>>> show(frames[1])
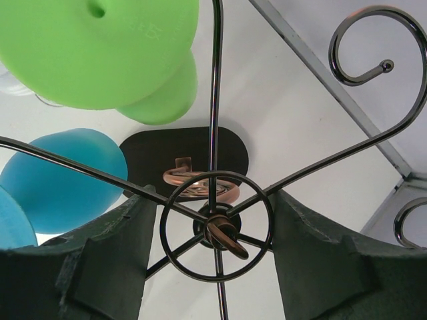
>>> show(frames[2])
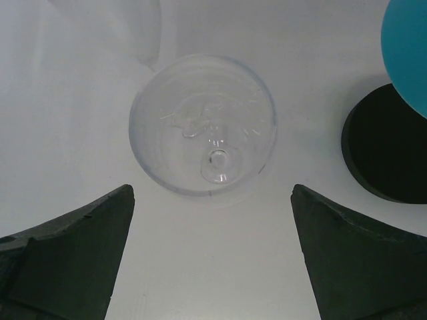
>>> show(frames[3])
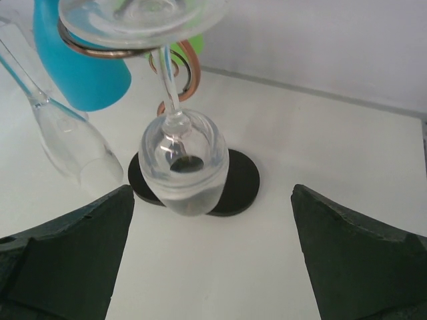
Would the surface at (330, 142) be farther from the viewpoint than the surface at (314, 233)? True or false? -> true
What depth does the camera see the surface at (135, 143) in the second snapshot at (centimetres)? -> roughly 29.1 centimetres
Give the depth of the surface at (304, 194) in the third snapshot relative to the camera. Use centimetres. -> roughly 12.9 centimetres
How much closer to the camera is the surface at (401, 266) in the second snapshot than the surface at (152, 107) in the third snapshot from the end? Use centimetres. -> 11.8 centimetres
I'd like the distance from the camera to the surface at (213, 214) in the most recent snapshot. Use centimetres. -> roughly 40.5 centimetres
